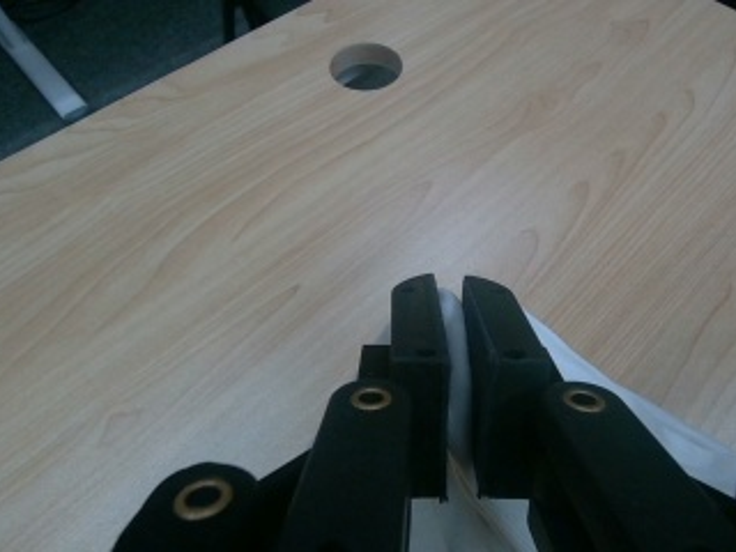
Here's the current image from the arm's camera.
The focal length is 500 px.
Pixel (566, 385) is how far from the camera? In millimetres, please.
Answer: 71
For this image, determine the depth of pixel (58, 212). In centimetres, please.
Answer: 29.1
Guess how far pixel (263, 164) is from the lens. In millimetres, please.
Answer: 303
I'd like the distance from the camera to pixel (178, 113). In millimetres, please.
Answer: 327
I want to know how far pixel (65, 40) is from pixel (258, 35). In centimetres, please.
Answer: 148.8
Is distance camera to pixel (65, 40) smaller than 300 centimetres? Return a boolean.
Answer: true
